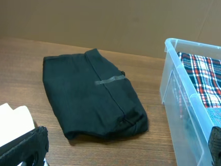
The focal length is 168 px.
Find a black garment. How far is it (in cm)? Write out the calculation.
Pixel: (95, 98)
Opposite edges: (49, 102), (133, 89)
Size in the image = sqrt((133 - 49)^2 + (102 - 89)^2) = 85 px
True size ≈ 16.6 cm
Depth = focal length * true size / size in the image = 168 * 16.6 / 85 = 32.8 cm
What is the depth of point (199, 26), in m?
0.570
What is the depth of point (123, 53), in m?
0.619
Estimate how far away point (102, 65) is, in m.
0.407
